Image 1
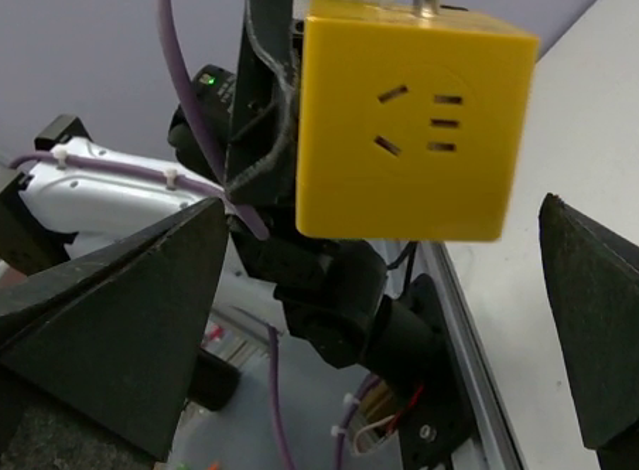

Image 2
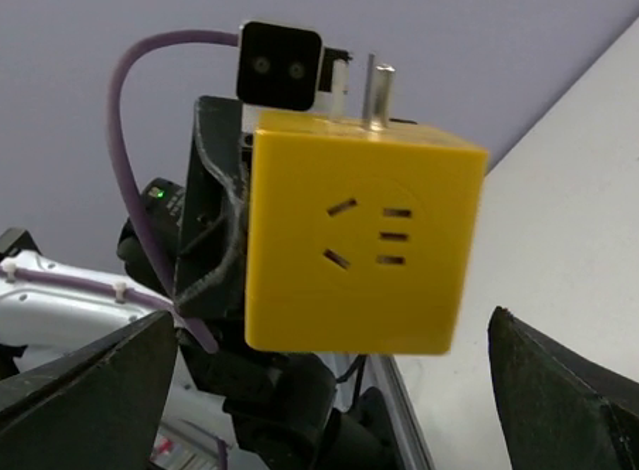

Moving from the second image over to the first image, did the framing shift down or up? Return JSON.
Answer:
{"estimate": "down"}
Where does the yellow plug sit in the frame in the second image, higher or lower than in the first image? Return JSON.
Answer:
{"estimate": "lower"}
